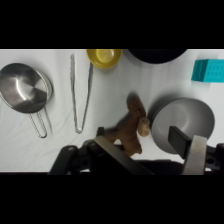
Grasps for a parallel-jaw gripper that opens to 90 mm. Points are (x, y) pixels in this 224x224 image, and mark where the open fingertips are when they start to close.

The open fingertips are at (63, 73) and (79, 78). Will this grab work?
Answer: No

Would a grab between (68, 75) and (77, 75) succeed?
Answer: No

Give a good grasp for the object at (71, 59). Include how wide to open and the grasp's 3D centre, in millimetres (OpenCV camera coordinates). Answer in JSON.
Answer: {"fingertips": [[67, 62], [76, 62]], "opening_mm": 27, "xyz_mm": [-114, -145, 340]}

